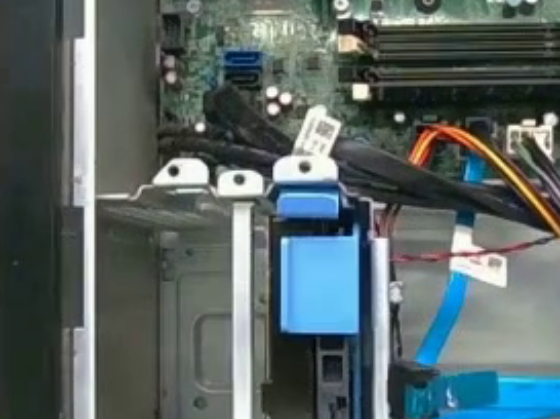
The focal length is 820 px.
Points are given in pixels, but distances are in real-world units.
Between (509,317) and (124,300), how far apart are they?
0.563ft

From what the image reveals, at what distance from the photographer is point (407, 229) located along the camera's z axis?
0.37 m

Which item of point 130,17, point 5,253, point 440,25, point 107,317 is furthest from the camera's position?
point 440,25

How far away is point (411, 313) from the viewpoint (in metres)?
0.37

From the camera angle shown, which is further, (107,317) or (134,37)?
(134,37)

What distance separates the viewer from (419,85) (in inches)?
13.10

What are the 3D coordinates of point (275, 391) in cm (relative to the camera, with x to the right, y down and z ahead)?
(-0.1, 5.0, 22.2)

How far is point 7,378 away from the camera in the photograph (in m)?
0.21

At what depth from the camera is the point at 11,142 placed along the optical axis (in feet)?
0.70

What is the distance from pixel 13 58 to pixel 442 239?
216 mm

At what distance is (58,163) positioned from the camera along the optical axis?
21.4 cm

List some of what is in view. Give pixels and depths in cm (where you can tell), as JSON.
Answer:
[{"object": "silver cage", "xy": [195, 374], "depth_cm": 37.5}, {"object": "disk", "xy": [321, 288], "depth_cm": 21.8}, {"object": "blue flat cable", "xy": [499, 405]}]

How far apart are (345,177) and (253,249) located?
0.08m

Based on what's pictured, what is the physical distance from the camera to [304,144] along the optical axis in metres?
0.30

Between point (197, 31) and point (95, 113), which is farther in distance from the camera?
point (197, 31)

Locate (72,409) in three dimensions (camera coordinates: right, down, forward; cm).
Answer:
(-5.4, 5.2, 21.3)

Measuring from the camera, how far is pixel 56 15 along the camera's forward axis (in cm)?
21.6

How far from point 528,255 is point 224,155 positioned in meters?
0.15
